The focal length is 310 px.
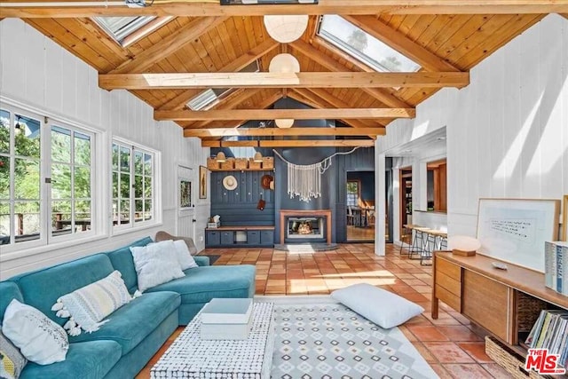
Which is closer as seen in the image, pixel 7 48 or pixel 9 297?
pixel 9 297

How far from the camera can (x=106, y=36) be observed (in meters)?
3.11

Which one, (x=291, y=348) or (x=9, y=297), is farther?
(x=291, y=348)

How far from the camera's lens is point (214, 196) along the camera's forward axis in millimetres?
8375

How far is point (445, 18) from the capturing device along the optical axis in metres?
3.12

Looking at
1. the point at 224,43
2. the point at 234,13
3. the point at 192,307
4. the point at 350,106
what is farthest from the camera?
the point at 350,106

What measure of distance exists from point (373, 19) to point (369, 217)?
9.90 meters

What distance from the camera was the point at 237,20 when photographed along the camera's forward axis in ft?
13.9

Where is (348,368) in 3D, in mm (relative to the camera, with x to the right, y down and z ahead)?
(489, 1364, 2369)

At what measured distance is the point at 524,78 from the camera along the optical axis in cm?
266

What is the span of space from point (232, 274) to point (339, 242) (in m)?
5.32

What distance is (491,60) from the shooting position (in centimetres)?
312

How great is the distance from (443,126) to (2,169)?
182 inches

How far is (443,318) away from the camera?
3.36m

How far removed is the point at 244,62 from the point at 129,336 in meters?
4.34

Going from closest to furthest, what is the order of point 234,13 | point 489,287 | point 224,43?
point 234,13, point 489,287, point 224,43

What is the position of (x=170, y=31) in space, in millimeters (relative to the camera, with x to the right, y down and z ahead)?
(-1349, -1883, 3713)

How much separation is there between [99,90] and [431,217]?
20.9 ft

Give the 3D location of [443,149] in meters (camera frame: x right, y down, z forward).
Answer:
(3.24, -0.81, 6.33)

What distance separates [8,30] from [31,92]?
0.44 meters

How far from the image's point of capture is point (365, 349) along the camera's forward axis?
8.74 ft

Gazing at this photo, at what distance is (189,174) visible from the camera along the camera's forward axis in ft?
21.7

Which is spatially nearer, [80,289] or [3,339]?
[3,339]
